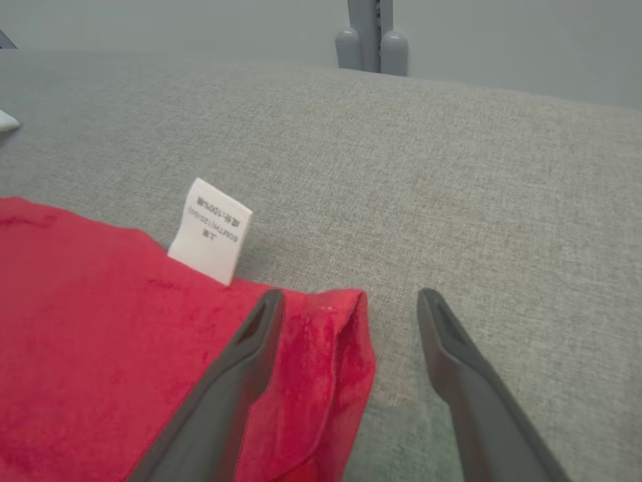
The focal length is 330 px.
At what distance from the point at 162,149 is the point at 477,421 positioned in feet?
0.64

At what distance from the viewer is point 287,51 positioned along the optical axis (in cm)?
57.4

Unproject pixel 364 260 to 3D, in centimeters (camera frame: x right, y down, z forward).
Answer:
(1.7, 0.7, 12.9)

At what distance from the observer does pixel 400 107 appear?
0.19 meters

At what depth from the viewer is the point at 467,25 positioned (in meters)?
0.42

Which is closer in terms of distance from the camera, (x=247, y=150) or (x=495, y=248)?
(x=495, y=248)

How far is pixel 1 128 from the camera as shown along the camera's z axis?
0.754 feet

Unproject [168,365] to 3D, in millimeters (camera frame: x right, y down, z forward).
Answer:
(-50, 41, 108)

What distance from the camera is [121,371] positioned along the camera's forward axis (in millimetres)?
108

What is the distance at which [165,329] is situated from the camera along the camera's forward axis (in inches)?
4.53

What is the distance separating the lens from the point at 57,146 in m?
0.21

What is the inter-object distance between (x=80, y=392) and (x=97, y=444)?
1.9 centimetres

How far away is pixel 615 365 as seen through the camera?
0.305 feet

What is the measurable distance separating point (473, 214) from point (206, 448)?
12.5cm

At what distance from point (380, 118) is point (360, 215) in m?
0.07

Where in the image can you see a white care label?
(210,230)

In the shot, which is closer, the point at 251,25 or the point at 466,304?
the point at 466,304

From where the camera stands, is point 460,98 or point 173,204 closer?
point 173,204
